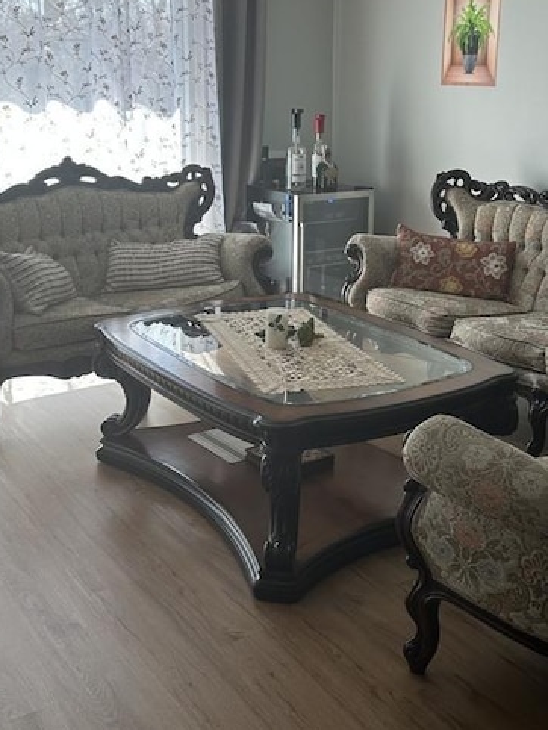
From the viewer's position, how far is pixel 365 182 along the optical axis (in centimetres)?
638

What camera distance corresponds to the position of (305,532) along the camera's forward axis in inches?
129

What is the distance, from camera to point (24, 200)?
189 inches

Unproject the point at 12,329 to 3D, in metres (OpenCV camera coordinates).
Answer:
(-1.13, -0.16, 4.29)

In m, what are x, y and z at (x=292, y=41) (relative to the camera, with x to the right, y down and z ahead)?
(0.12, -2.11, 6.24)

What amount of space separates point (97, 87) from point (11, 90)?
19.7 inches

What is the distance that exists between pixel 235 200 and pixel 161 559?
3372 millimetres

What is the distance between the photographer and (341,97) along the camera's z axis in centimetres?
645

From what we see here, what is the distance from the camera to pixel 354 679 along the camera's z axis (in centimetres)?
266

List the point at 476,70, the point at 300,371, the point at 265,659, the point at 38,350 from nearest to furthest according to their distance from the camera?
the point at 265,659 < the point at 300,371 < the point at 38,350 < the point at 476,70

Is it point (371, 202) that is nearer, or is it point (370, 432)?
point (370, 432)

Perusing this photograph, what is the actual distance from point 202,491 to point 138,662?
889 mm

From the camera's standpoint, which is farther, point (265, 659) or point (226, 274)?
point (226, 274)

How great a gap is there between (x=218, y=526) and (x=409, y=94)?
3.46 m

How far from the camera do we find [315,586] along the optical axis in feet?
10.2

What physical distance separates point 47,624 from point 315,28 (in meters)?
4.61

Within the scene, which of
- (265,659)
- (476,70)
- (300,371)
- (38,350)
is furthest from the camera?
(476,70)

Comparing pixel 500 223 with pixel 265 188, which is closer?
pixel 500 223

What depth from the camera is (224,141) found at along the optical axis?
608 centimetres

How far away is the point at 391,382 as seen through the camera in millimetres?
3277

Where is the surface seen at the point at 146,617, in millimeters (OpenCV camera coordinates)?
(-369, 723, 2938)

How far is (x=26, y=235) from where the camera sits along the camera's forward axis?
4775 millimetres

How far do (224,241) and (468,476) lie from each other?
9.86 ft
